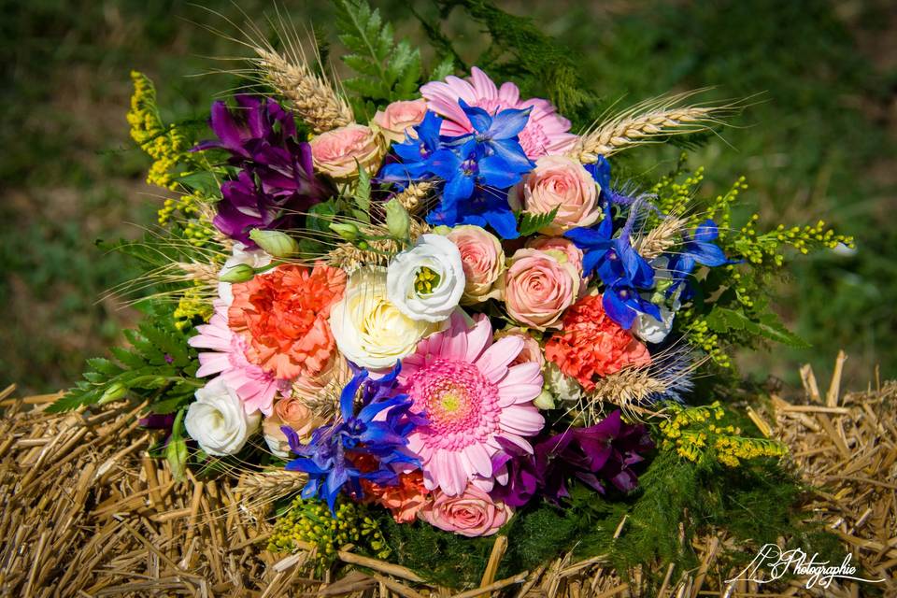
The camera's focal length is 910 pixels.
distance camera the yellow goldenrod sprig located at (712, 436)
55.7 cm
Find the true width of the orange carnation located at (288, 318).
7.0 cm
What is the depth value of the orange carnation located at (288, 318)?
53.3 cm
Teleop here, how wide is the pink gerbera daisy located at (468, 403) so I can set the jaws?
10.9 cm
Please check if the yellow goldenrod sprig located at (712, 436)'s width goes beyond 7 cm. Write 1 for yes and 0 for no.
0
open gripper how much for the blue delphinium flower located at (356, 439)?
5.8 cm
